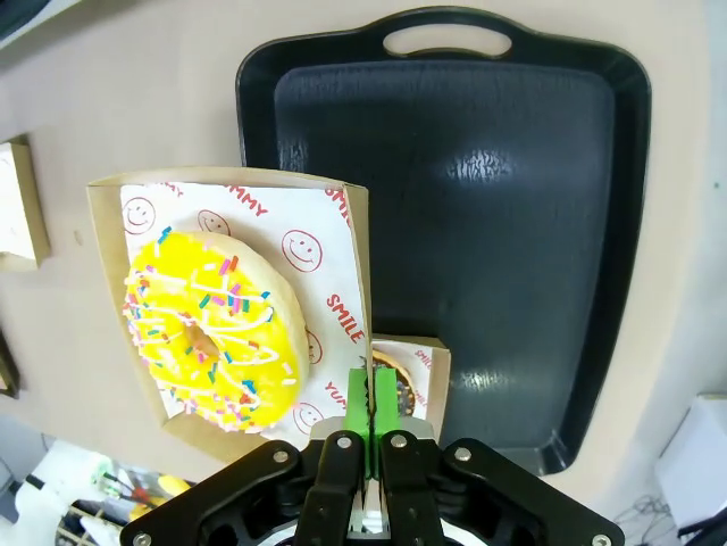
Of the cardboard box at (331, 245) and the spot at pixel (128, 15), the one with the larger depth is the spot at pixel (128, 15).
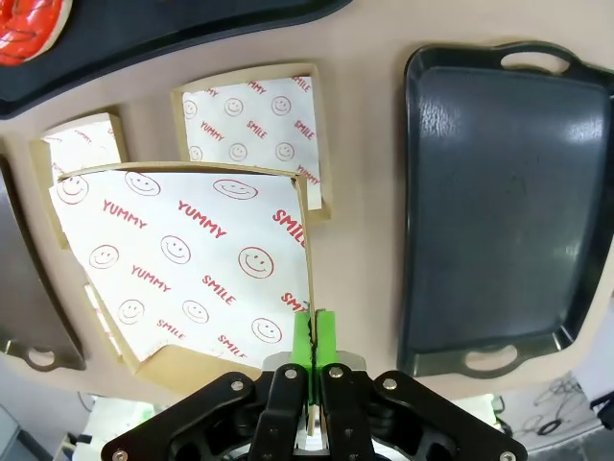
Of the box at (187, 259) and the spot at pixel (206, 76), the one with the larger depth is the spot at pixel (206, 76).
